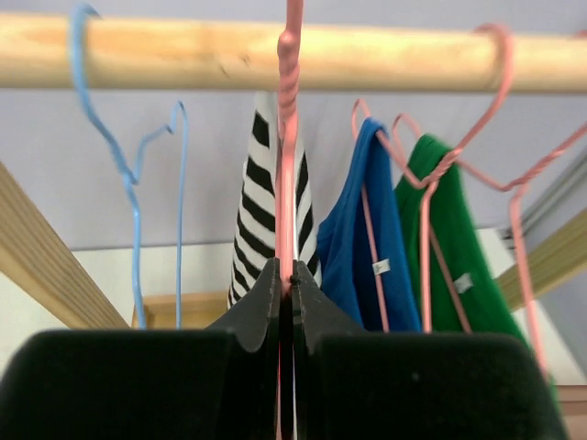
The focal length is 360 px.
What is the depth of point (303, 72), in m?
0.154
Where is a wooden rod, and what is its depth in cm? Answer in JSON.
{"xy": [38, 260], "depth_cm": 25.3}
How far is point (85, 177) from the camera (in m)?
0.570
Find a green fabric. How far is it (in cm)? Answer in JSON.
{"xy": [488, 313], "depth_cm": 28.4}
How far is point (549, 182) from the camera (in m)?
0.774
